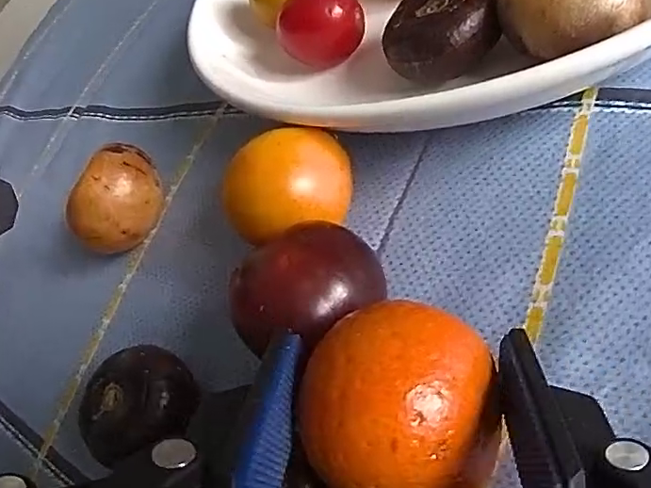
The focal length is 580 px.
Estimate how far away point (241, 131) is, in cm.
23.4
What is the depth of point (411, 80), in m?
0.184
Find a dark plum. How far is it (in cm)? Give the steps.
Pixel: (304, 277)
Edges: (237, 334), (364, 241)
Apparent size = sqrt((364 - 237)^2 + (334 - 241)^2) = 157 px
Actual size: about 3.9 cm
Depth = focal length * actual size / apparent size = 580 * 3.9 / 157 = 14.4 cm
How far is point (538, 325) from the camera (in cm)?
13.9
